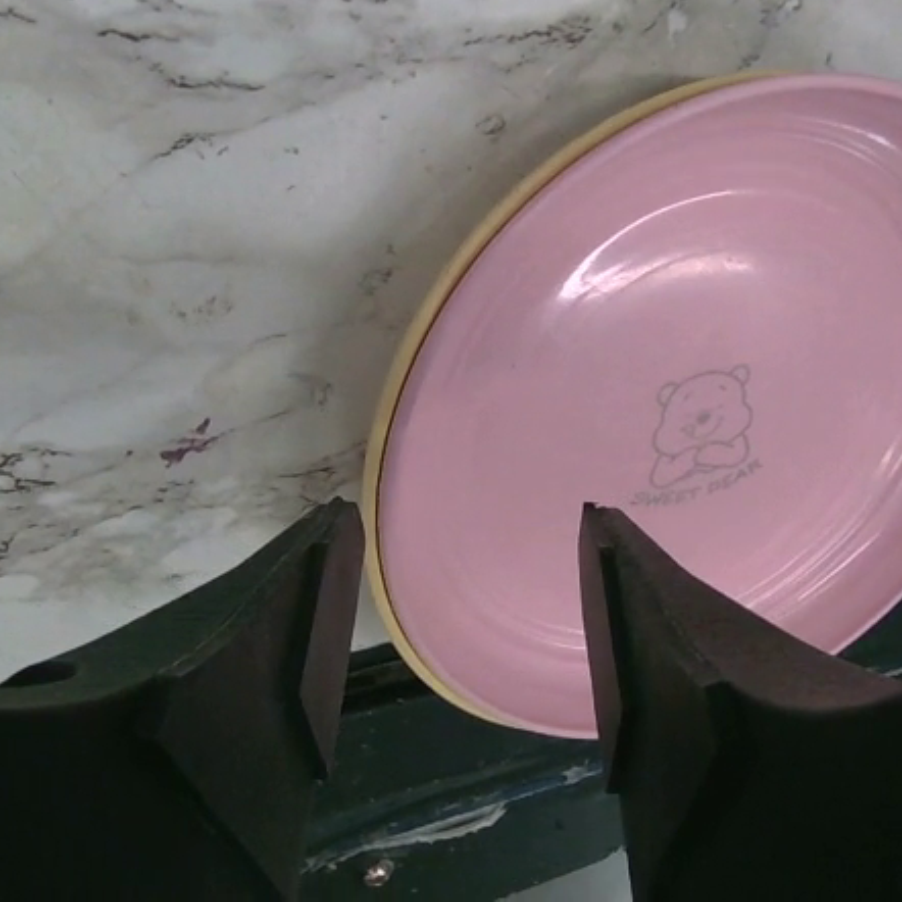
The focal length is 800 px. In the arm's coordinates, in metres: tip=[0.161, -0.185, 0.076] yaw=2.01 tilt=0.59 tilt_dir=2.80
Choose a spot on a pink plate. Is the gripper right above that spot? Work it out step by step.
Pink plate: pixel (749, 331)
Where the gripper would land: (405, 440)
Error right in the picture ≈ 0.107 m
Error up in the picture ≈ 0.005 m
Picture right, in the arm's axes = (cos(yaw), sin(yaw)) = (cos(2.01), sin(2.01)) = (-0.425, 0.905)
Picture up, in the arm's axes = (-sin(yaw), cos(yaw)) = (-0.905, -0.425)
Move = error right × picture right + error up × picture up = 0.107 × (-0.425, 0.905) + 0.005 × (-0.905, -0.425) = (-0.050, 0.095) m
New position = tip + move = (0.161, -0.185) + (-0.050, 0.095) = (0.111, -0.090) m
Distance to move = √((-0.050)² + 0.095²) = 0.107 m
Lined up (within 0.02 m)? 0.107 ≥ 0.02, so no
